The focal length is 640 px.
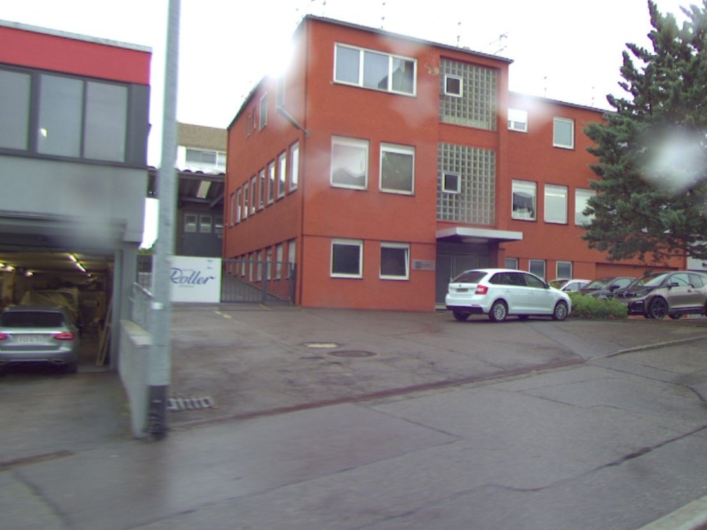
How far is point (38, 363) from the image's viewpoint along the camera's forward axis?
16032 mm

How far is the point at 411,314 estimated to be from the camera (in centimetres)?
1852

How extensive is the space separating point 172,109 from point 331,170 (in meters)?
20.4

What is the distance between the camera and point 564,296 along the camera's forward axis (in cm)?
1867

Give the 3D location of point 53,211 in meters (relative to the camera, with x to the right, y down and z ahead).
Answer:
(-6.76, -1.18, 15.21)

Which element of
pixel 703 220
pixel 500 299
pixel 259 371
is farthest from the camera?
pixel 500 299

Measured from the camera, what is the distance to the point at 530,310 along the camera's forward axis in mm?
17804

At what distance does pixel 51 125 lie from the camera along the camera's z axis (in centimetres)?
1979

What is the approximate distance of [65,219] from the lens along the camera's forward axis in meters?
13.5

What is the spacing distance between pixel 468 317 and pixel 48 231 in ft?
35.5

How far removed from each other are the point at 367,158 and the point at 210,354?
44.7 ft

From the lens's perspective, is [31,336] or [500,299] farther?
[500,299]

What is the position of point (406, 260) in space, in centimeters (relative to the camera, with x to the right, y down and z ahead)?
(189, -14, 2214)

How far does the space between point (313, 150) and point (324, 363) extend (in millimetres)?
13473

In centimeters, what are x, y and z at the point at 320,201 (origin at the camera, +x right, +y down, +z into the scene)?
(-103, -200, 2102)

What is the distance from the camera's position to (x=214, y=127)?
4491 cm

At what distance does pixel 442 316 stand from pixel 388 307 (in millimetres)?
3333

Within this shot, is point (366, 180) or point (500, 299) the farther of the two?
point (366, 180)

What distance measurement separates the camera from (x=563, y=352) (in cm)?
970

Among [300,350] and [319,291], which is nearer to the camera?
[300,350]

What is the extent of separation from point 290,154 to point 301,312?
7.42 meters

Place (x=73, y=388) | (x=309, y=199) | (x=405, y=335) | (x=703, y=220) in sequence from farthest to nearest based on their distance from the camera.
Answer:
(x=309, y=199) > (x=703, y=220) > (x=405, y=335) > (x=73, y=388)

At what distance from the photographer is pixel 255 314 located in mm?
16776
